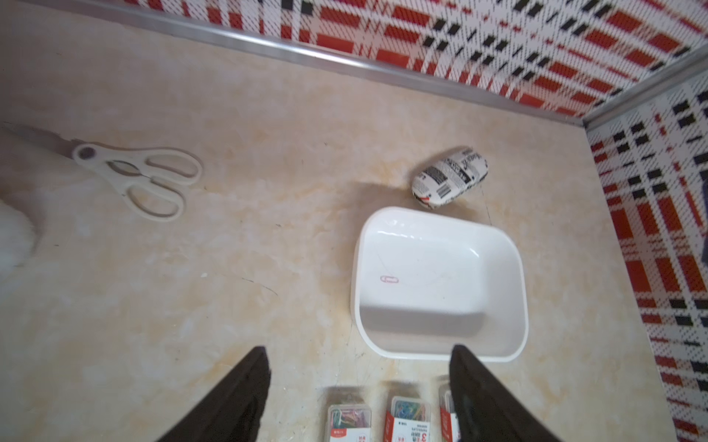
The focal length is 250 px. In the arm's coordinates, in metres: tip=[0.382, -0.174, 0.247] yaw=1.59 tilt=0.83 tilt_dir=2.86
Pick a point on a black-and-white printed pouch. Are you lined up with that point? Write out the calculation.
Black-and-white printed pouch: at (450, 177)
Going straight down, the gripper lands at: (299, 320)
Offset right in the image ≈ 0.217 m
Offset up in the image ≈ 0.196 m
Image right, in the arm's axes = (cos(yaw), sin(yaw)) = (cos(1.59), sin(1.59)) = (-0.019, 1.000)
Image up, in the arm's axes = (-sin(yaw), cos(yaw)) = (-1.000, -0.019)
Move = offset right × image right + offset up × image up = 0.217 × (-0.019, 1.000) + 0.196 × (-1.000, -0.019) = (-0.200, 0.213) m
New position = tip + move = (0.382, -0.174) + (-0.200, 0.213) = (0.182, 0.039) m
Distance to move = √((-0.200)² + 0.213²) = 0.292 m
Lined up (within 0.02 m)? 0.292 ≥ 0.02, so no
